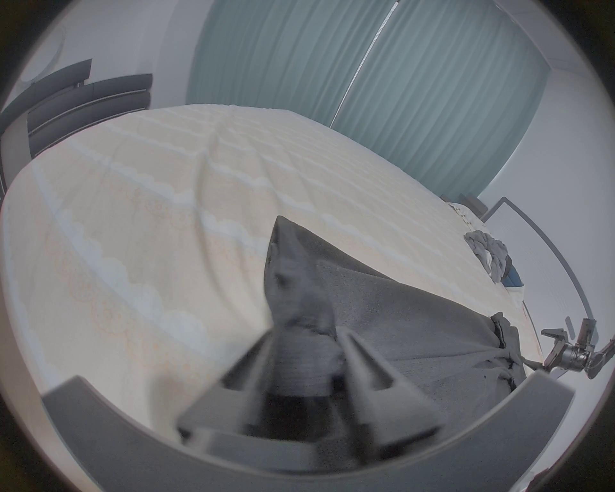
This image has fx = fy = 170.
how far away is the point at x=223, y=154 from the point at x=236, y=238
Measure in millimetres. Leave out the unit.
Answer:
143
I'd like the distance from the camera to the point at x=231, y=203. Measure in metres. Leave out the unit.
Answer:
0.134
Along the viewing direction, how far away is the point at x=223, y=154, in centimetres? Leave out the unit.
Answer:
18.3
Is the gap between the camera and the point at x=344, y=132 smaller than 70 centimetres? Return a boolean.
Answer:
false
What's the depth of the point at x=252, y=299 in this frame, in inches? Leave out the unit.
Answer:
3.7
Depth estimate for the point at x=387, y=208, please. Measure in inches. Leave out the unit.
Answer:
11.3
